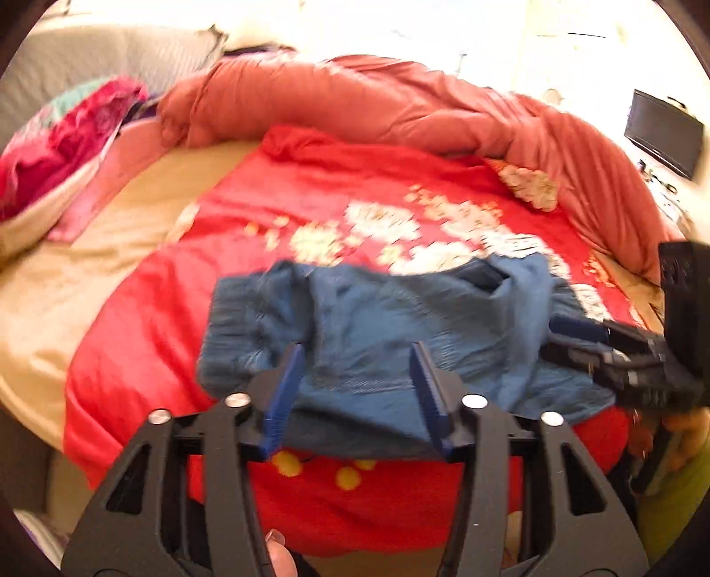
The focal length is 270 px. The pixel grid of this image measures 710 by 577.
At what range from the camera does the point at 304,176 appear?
47.5 centimetres

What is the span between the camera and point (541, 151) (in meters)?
0.551

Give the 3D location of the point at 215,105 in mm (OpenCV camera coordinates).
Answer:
(-359, -463, 534)

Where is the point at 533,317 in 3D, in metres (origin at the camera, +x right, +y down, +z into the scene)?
(0.186, 0.034, 0.240)

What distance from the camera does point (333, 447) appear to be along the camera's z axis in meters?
0.129

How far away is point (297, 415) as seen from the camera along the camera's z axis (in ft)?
0.440

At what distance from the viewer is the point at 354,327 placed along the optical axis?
191mm

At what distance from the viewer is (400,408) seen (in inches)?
5.64

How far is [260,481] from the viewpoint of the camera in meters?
0.127

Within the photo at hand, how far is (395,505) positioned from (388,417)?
72mm

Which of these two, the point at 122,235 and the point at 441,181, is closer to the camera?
the point at 122,235

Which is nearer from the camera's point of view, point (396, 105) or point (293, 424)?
point (293, 424)

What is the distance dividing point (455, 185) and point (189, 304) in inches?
22.32

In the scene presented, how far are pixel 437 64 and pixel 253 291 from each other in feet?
12.554

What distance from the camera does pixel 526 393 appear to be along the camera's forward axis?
0.184 meters

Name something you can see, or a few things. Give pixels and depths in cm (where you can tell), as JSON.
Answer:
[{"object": "bunched salmon duvet", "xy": [400, 102], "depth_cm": 55.8}, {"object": "beige sheet", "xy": [67, 275]}, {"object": "dark screen", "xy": [664, 133]}, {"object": "red flowered blanket", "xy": [355, 195], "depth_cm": 44.8}]

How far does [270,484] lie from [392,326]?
0.469 ft

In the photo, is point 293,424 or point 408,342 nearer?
point 293,424
